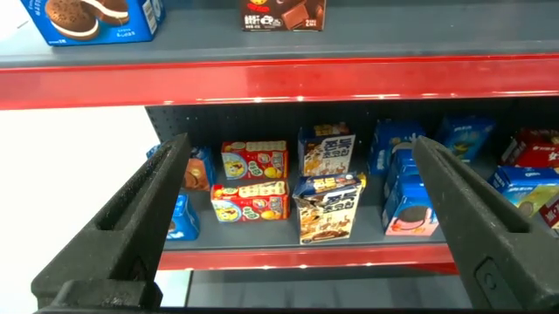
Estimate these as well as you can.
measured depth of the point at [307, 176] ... 19.4 inches
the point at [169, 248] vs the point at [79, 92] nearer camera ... The point at [79, 92]
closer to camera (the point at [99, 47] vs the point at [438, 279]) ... The point at [99, 47]
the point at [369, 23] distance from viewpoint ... 12.2 inches
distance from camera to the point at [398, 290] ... 36.0 inches
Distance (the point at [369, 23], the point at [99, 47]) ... 11.2 inches
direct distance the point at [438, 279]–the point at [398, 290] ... 5.6 inches
